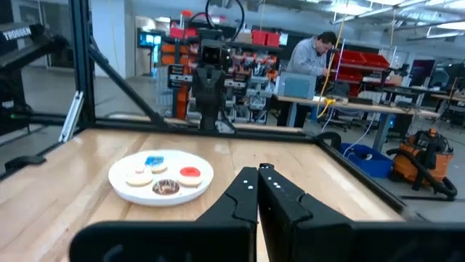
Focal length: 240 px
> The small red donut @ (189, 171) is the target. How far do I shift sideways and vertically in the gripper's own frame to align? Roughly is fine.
It's 10 cm to the left and 18 cm down in the gripper's frame.
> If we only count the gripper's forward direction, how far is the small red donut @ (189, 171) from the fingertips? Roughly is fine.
31 cm ahead.
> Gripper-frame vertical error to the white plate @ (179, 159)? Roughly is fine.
The up/down offset of the white plate @ (179, 159) from the tool axis, in the end effector's frame, is 18 cm down.
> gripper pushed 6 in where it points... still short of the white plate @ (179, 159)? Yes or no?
Yes.
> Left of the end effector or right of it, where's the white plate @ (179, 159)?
Left.
